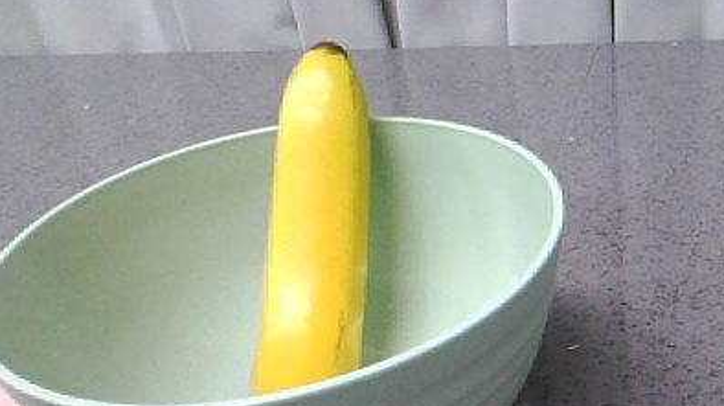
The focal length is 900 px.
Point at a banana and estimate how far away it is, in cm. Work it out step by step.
Pixel: (320, 208)
Opposite edges: (271, 215), (368, 224)
Size in pixels = √((368 − 271)² + (224 − 215)²) = 97 px
True size ≈ 3.8 cm
Depth = focal length × true size ÷ size in pixels = 900 × 3.8 ÷ 97 = 35.3 cm
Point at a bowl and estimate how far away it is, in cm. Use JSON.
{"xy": [116, 318], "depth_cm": 36.4}
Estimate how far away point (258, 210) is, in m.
0.407
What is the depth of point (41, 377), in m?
0.308
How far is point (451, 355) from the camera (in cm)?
25.2
